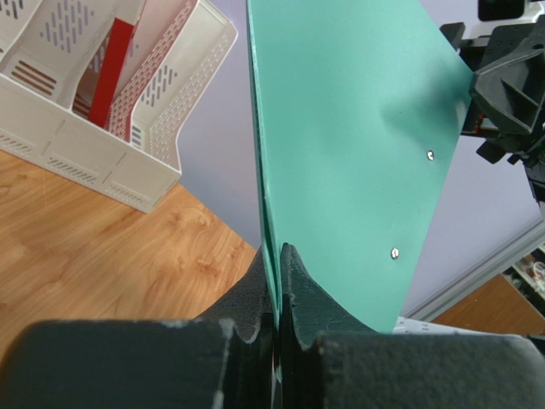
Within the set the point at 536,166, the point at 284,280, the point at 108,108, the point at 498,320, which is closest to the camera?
the point at 284,280

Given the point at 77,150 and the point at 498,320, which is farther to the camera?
the point at 498,320

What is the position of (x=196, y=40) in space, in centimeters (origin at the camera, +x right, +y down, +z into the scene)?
(-13.2, -28.8, 64.8)

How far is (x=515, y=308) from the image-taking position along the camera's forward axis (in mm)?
2122

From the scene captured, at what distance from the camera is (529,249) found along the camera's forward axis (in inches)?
28.41

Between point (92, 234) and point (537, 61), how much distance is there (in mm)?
491

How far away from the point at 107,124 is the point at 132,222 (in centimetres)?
13.9

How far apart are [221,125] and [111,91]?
291 millimetres

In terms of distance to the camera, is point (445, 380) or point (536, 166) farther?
point (536, 166)

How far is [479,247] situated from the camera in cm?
74.9

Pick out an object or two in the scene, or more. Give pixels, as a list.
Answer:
- thin teal sheet (347, 128)

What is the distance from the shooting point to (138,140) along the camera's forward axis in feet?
2.30

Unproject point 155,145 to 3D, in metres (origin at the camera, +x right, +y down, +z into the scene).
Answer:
(-0.210, -0.106, 0.667)

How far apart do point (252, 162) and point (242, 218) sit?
123mm

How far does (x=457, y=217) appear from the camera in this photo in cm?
73.8

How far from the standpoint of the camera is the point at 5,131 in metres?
0.44

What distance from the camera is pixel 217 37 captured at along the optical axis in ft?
2.14

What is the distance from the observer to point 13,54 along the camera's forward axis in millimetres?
579
